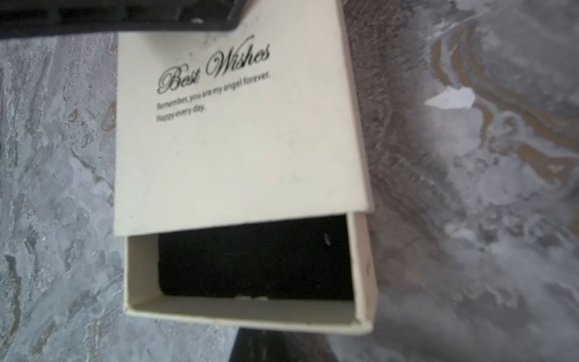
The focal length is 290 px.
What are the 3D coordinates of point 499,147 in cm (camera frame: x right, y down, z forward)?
(6.1, -1.0, 9.0)

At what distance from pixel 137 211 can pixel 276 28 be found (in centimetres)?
7.0

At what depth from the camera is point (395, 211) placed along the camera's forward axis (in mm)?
97

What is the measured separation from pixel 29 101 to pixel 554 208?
26.4cm

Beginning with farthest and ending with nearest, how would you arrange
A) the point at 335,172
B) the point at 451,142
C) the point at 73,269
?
the point at 73,269 > the point at 451,142 > the point at 335,172

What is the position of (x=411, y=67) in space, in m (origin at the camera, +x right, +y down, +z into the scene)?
(0.041, -0.036, 0.100)

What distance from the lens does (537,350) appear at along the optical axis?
0.274ft

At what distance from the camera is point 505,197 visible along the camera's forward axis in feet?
0.291

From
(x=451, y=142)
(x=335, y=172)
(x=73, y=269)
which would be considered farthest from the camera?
(x=73, y=269)

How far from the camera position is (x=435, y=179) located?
95 millimetres

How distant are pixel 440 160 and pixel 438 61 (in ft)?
0.100

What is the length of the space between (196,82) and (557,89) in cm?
10.5

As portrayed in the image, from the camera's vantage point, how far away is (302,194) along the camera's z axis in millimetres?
76

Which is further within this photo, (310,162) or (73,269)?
(73,269)

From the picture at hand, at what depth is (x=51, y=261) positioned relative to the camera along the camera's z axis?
14.8 centimetres

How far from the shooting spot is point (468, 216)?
0.091 metres

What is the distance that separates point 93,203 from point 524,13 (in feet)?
0.621

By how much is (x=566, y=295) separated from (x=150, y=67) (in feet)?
0.448

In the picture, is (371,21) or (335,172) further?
(371,21)

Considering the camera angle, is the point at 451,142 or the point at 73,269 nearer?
the point at 451,142

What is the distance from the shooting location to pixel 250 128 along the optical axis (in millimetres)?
82

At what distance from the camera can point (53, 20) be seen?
2.15 inches

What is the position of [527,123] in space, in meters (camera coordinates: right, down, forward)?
(0.067, -0.016, 0.089)
